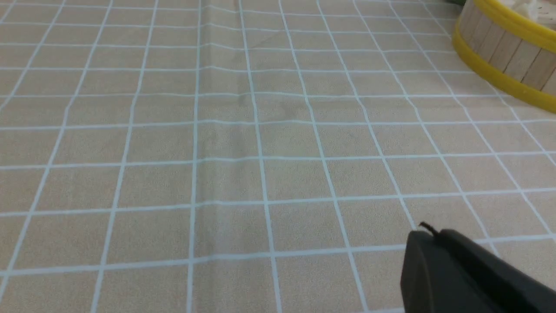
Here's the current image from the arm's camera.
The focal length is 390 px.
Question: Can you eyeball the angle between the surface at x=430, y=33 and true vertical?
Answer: about 90°

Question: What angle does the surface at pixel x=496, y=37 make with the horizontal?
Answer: about 87°

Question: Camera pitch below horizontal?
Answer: about 45°

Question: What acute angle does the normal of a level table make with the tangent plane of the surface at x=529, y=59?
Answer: about 1°

